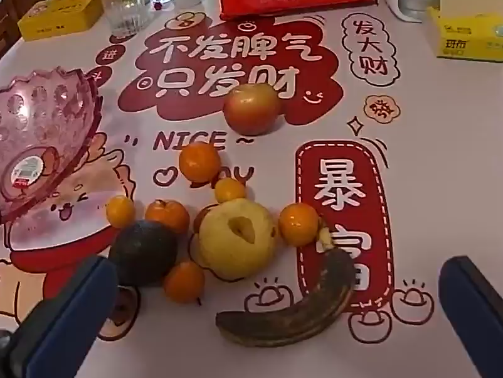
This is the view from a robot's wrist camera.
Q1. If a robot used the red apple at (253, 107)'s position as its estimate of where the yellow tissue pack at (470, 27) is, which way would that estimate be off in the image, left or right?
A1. Left

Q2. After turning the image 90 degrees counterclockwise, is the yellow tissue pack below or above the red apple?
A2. Above

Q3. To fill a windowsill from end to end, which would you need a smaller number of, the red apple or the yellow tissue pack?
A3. The yellow tissue pack

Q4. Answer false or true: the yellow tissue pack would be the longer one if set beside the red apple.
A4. True

